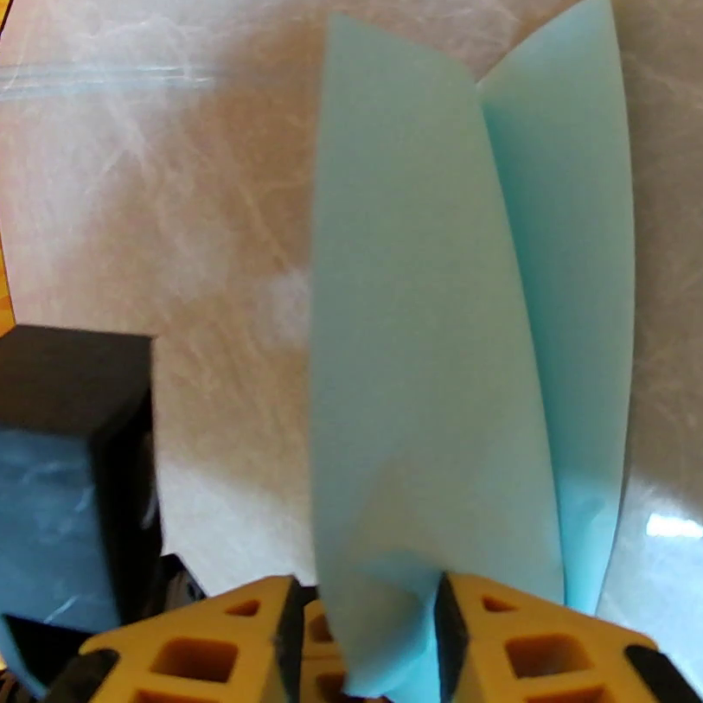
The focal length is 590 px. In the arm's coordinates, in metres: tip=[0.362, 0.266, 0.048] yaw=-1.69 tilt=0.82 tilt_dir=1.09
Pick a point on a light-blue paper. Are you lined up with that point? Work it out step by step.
Light-blue paper: pixel (474, 249)
Going straight down, the gripper lands at: (512, 479)
Gap right in the image ≈ 0.000 m
Gap up in the image ≈ 0.053 m
Image right, in the arm's axes = (cos(yaw), sin(yaw)) = (cos(-1.69), sin(-1.69)) = (-0.119, -0.993)
Image up, in the arm's axes = (-sin(yaw), cos(yaw)) = (0.993, -0.119)
Move = gap right × image right + gap up × image up = 0.000 × (-0.119, -0.993) + 0.053 × (0.993, -0.119) = (0.053, -0.006) m
Goal = tip + move = (0.362, 0.266) + (0.053, -0.006) = (0.415, 0.260) m
Length of the move = √(0.053² + (-0.006)²) = 0.053 m
Lined up (within 0.02 m)? 0.053 ≥ 0.02, so no
